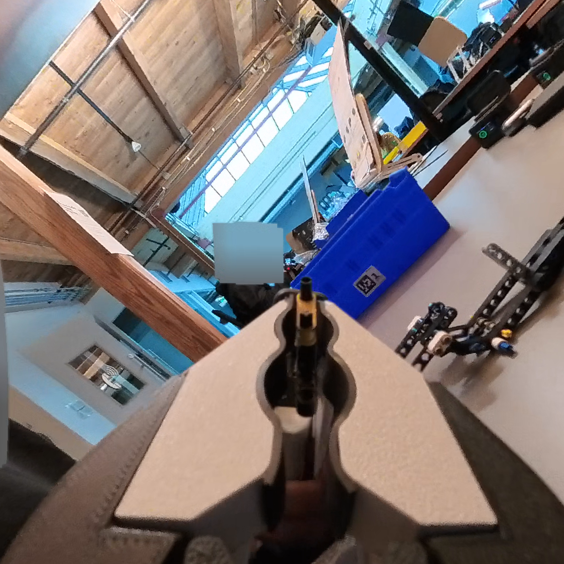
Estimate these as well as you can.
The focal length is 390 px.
Q1. Which is closer to where the photo was taken from, the rod at (304, 340) or the bin at (377, 255)?
A1. the rod

Q2. Could you estimate how far the point at (119, 3) is from the camera?
A2. 3725 mm

Q3. Looking at this photo, what's the depth of the point at (403, 247)?
A3. 559 mm

Q4. The point at (33, 335) is how far from the camera?
A4. 4472 mm

